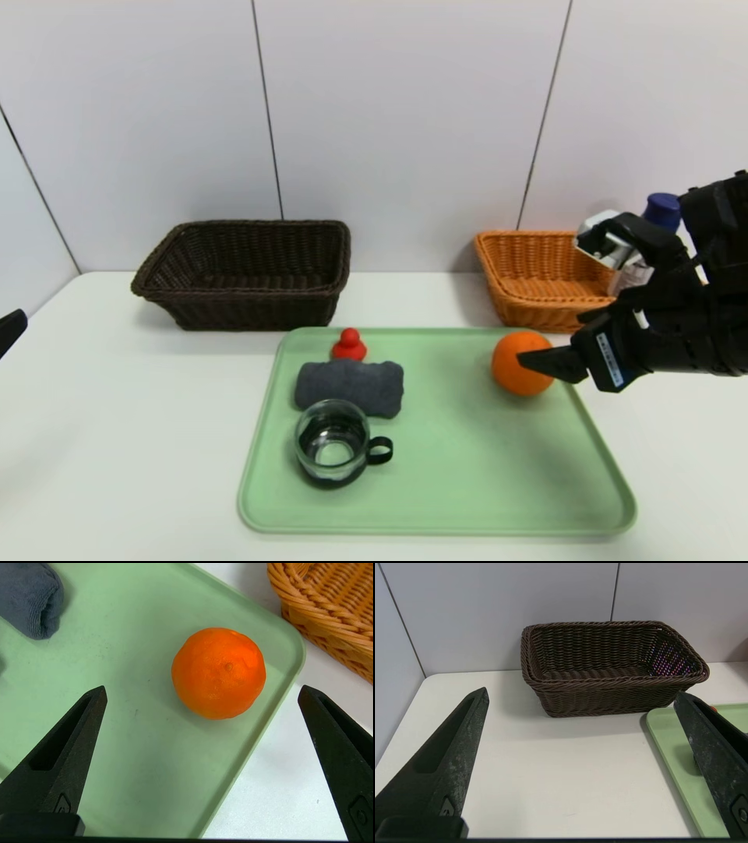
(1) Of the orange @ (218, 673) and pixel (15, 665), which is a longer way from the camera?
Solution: Pixel (15, 665)
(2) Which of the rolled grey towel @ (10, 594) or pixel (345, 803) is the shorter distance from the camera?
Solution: Pixel (345, 803)
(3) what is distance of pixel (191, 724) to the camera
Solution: Around 238mm
